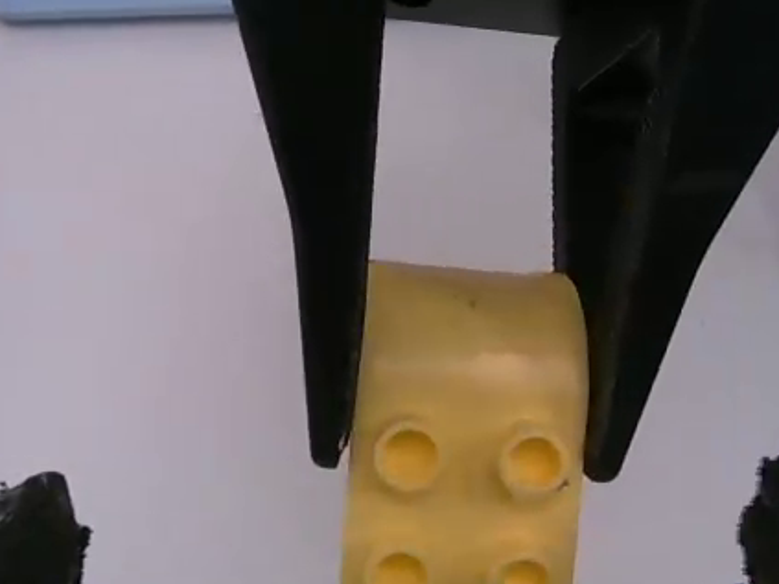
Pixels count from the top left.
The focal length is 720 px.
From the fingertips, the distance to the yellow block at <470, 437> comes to 0.5 in.
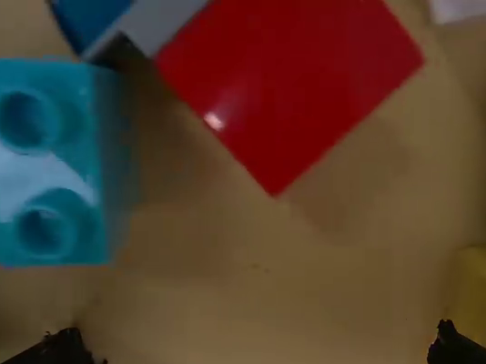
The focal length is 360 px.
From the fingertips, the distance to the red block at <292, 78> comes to 2.7 in.
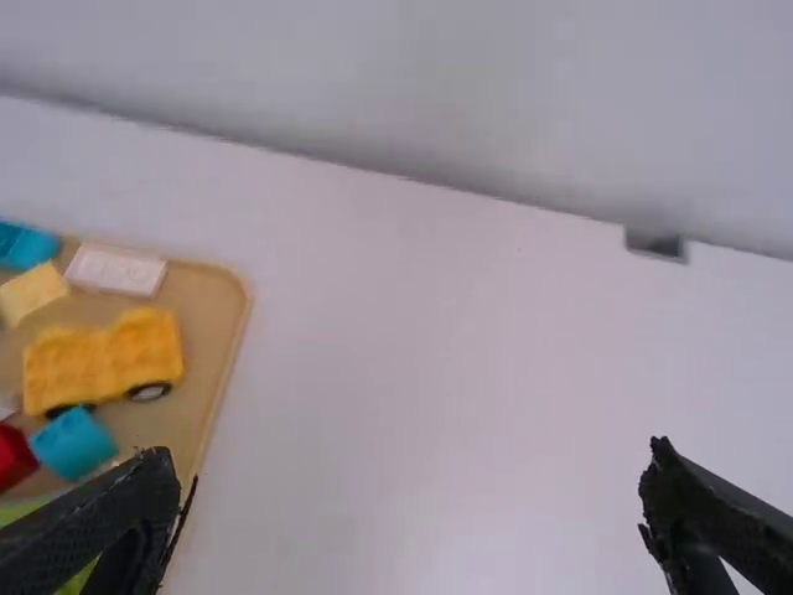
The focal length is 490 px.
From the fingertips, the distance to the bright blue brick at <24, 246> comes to 15.2 in.
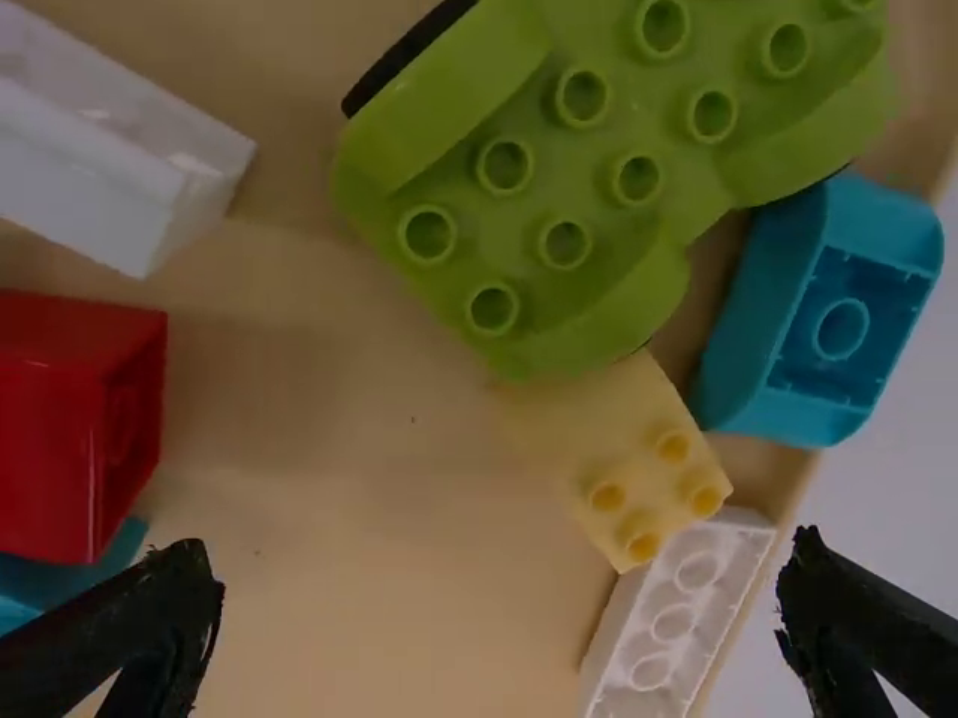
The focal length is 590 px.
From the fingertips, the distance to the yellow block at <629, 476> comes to 1.5 in.
